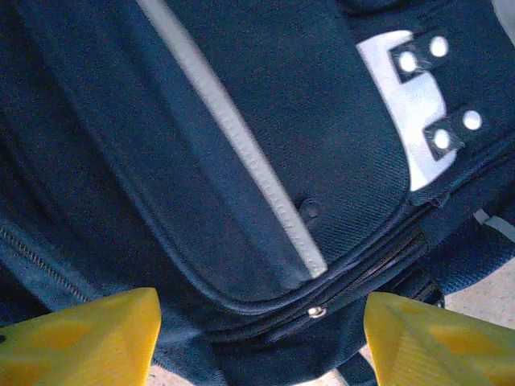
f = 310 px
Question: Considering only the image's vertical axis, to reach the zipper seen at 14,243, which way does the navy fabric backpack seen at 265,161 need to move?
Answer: down

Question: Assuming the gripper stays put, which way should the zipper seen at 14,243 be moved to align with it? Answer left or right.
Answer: right

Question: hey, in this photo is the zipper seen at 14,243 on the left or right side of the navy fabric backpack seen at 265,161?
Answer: left

